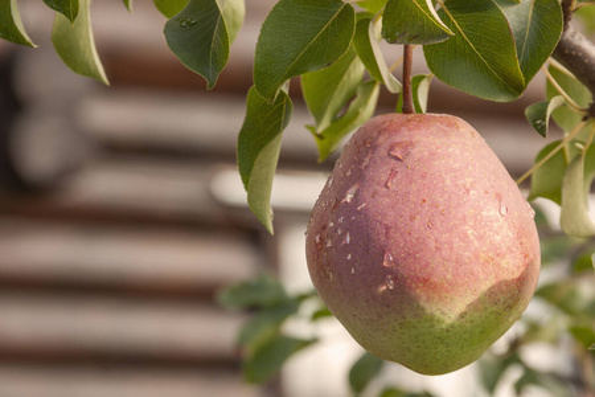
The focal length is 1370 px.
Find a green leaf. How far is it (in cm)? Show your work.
Position in the image: (262, 150)
Endpoints: (265, 226), (266, 99)
Span in the image = √((266 - 265)² + (226 - 99)²) = 127 px
Physical span ≈ 4.3 cm
Distance from the camera = focal length × physical span / span in the image = 1370 × 4.3 / 127 = 46.4 cm
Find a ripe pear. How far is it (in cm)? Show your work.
Position in the image: (423, 241)
Endpoints: (394, 114), (450, 371)
Span in the image = √((450 - 394)² + (371 - 114)²) = 263 px
Physical span ≈ 8.3 cm
Distance from the camera = focal length × physical span / span in the image = 1370 × 8.3 / 263 = 43.2 cm
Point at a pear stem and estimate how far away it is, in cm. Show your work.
Position in the image: (407, 80)
Endpoints: (406, 44), (407, 113)
Span in the image = √((407 - 406)² + (113 - 44)²) = 69 px
Physical span ≈ 2.3 cm
Distance from the camera = focal length × physical span / span in the image = 1370 × 2.3 / 69 = 45.7 cm
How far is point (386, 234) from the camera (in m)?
0.425
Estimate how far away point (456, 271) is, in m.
0.423
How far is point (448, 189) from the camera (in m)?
0.433
